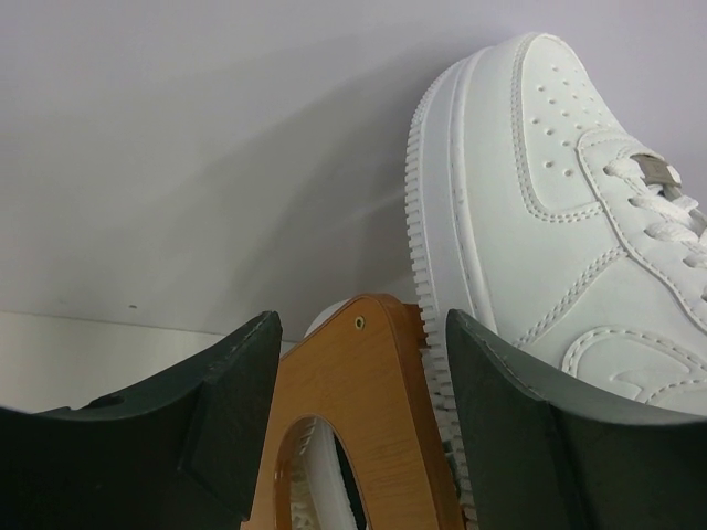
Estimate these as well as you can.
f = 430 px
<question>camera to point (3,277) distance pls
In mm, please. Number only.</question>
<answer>315</answer>
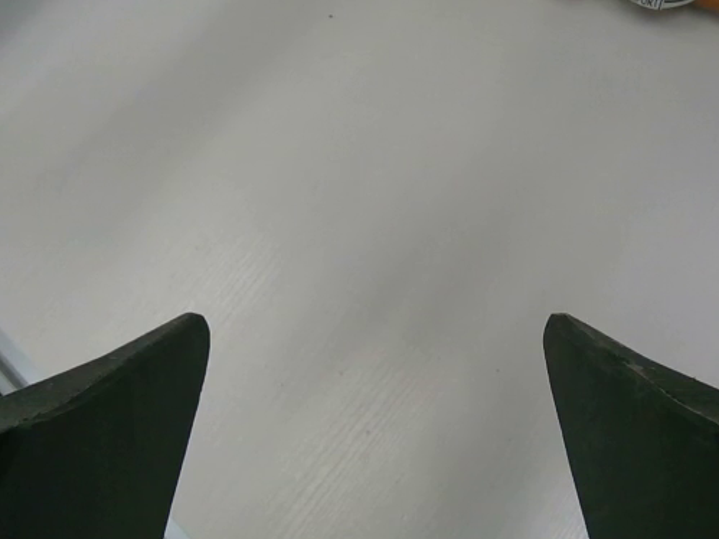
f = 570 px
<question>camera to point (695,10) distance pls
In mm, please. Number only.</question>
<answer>363</answer>
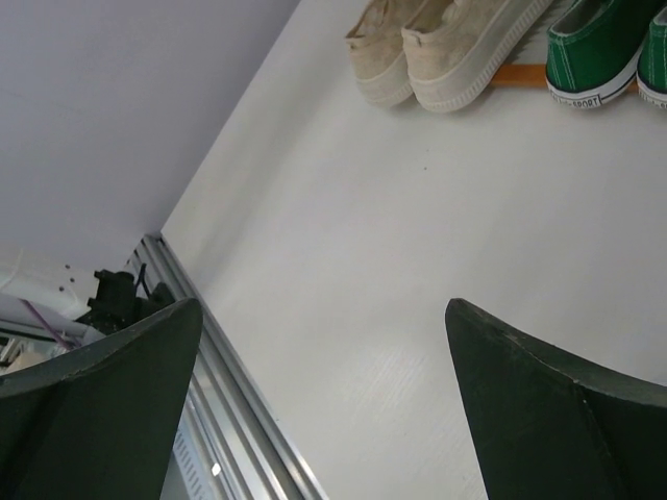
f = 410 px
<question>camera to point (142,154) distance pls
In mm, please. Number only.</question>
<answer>854</answer>
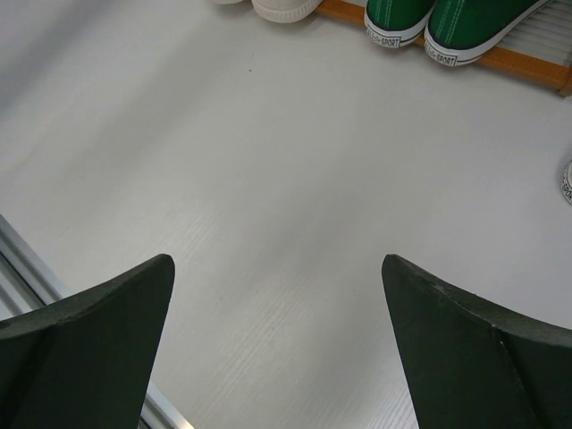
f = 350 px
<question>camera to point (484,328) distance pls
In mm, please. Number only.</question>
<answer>76</answer>
